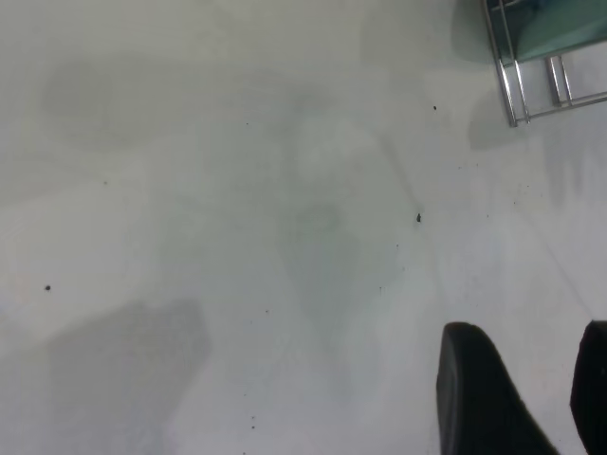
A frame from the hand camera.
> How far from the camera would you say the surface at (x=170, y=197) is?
7.6in
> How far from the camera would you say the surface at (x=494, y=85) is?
14.4in
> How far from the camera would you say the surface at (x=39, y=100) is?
6.5in
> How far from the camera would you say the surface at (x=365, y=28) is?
10.8in
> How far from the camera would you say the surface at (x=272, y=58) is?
9.1in
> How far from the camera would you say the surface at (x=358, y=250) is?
10.3in
